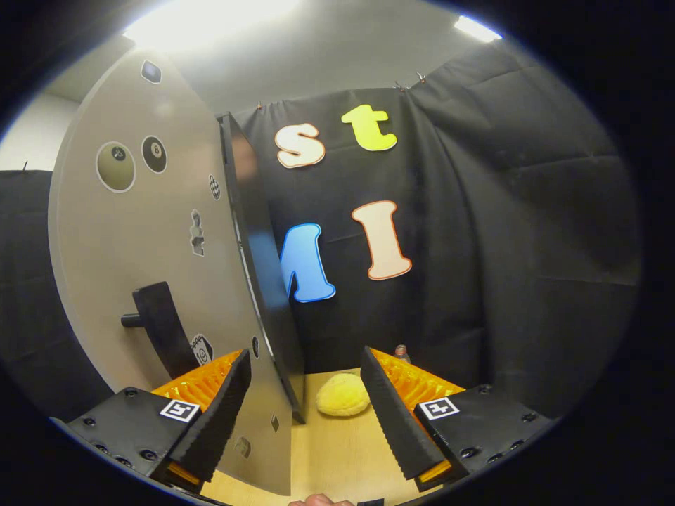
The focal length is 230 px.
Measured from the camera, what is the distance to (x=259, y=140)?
836 mm

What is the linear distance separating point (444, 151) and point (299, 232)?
0.716 metres

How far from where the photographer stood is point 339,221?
830mm

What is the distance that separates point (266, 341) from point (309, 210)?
0.557 m

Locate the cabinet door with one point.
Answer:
[135,246]

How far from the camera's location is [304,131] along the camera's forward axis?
84.0 cm

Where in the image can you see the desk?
(339,450)

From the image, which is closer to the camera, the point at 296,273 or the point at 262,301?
the point at 262,301

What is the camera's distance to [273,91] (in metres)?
0.866

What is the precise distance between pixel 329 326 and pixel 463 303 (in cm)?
53.3

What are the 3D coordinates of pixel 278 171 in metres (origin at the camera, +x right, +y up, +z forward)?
(-0.221, 0.368, 0.831)

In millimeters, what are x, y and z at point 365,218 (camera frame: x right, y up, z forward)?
(103, 143, 832)

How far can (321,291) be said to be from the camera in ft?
2.630

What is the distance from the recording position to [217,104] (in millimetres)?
868

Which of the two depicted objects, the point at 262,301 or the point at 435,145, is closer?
the point at 262,301

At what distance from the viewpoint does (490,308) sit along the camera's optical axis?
712mm

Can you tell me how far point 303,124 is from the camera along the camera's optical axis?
844 millimetres

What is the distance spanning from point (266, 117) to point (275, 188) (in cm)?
44.3

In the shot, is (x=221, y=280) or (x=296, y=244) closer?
(x=221, y=280)

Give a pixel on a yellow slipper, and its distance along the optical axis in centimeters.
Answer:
(342, 396), 52.6 centimeters
